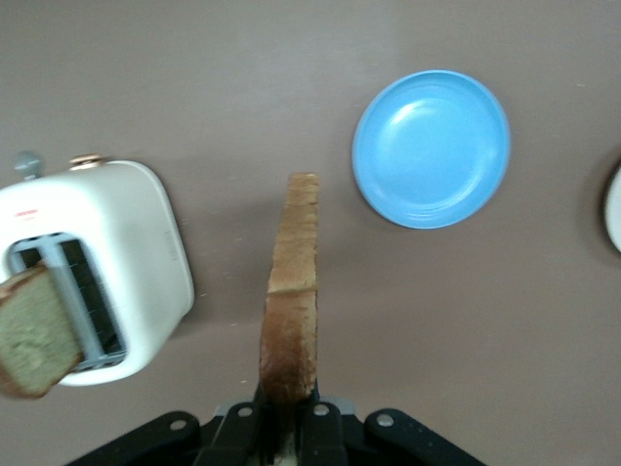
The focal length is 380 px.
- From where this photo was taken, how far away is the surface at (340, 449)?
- Roughly 3.6 inches
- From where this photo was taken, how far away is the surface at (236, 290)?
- Roughly 21.7 inches
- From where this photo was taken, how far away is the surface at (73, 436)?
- Roughly 24.2 inches
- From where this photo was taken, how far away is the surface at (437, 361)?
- Roughly 23.1 inches
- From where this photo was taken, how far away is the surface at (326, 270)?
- Roughly 21.4 inches
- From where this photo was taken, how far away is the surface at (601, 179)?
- Roughly 20.3 inches
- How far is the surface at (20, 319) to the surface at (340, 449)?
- Roughly 14.3 inches
